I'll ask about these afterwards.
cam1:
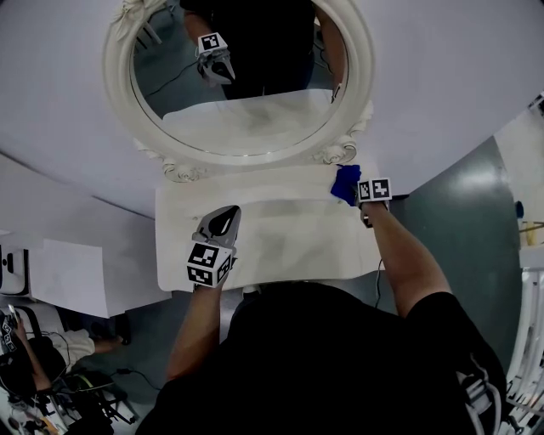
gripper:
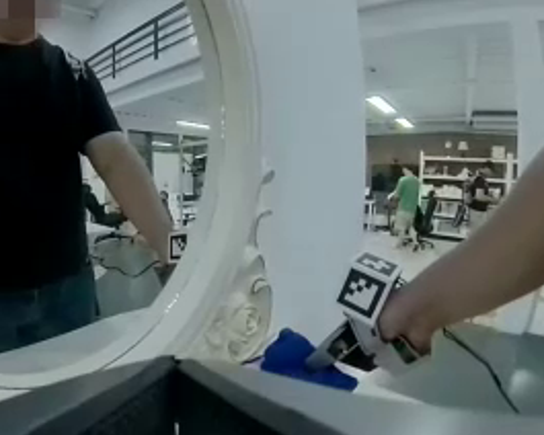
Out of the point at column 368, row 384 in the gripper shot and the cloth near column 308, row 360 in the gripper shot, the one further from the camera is the point at column 368, row 384 in the gripper shot.
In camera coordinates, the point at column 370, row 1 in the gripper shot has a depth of 250.5 centimeters.
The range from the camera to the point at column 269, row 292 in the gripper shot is 52.4 centimeters.
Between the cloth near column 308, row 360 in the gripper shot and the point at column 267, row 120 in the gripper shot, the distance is 38.3 centimeters.
